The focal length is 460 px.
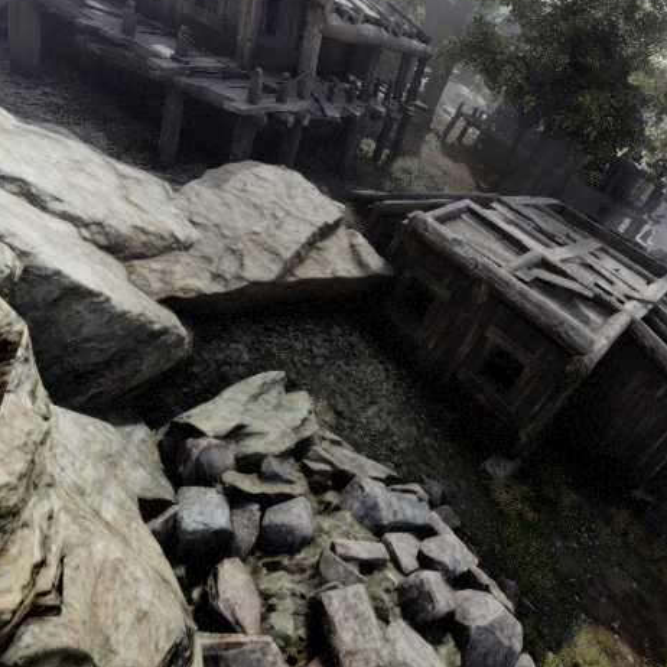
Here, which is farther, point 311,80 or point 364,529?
point 311,80

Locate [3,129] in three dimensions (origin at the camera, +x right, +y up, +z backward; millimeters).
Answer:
(-5273, 3320, -8002)

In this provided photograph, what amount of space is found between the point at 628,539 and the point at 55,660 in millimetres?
10033

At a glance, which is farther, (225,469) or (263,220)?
(263,220)

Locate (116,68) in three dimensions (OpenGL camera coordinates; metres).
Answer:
(-6.59, 8.18, -14.83)

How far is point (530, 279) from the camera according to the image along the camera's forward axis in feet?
30.2

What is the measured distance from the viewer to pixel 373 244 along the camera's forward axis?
13.5 m

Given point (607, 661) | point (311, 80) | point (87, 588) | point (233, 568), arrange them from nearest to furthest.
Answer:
point (87, 588) → point (233, 568) → point (607, 661) → point (311, 80)

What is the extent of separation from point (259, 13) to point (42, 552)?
14.0m

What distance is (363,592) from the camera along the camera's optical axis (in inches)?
191

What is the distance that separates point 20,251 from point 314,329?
5.73 m

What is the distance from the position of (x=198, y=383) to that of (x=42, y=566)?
5.37m

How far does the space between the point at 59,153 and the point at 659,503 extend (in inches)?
549

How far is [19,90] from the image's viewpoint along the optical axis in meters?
12.7

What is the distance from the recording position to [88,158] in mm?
8287

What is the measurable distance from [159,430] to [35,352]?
196 centimetres

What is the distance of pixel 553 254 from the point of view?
406 inches

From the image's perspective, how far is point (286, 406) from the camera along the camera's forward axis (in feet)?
25.0

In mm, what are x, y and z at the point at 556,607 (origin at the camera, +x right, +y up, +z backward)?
(3575, -4350, -7114)

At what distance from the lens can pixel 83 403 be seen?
5886mm

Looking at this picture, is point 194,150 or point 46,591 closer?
point 46,591

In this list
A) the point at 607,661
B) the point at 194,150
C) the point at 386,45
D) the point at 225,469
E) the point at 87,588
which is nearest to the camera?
the point at 87,588

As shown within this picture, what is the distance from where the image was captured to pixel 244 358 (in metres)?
8.68
